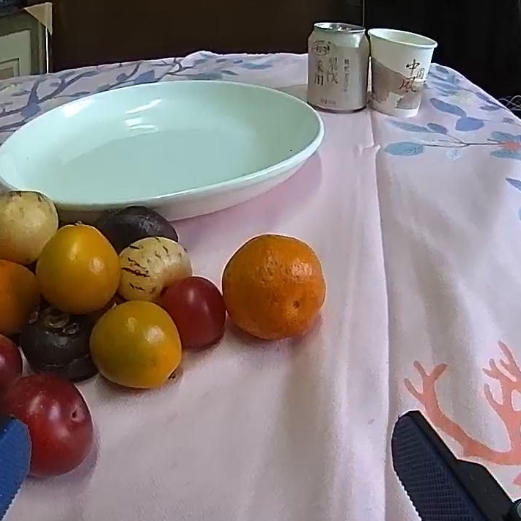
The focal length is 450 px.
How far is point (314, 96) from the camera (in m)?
0.437
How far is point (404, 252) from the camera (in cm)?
24.6
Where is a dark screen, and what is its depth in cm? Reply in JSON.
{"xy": [503, 40], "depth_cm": 85.8}
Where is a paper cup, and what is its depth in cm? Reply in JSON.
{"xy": [402, 71], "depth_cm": 38.0}
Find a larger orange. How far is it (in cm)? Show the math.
Location: (272, 286)
Opposite edges: (263, 234), (284, 338)
Apparent size = √((284 - 263)² + (338 - 234)²) = 106 px
Real size ≈ 4.6 cm
Distance from the camera = focal length × real size / apparent size = 450 × 4.6 / 106 = 19.5 cm
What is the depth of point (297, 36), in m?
1.051
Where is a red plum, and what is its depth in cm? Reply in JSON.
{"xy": [49, 432], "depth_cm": 14.4}
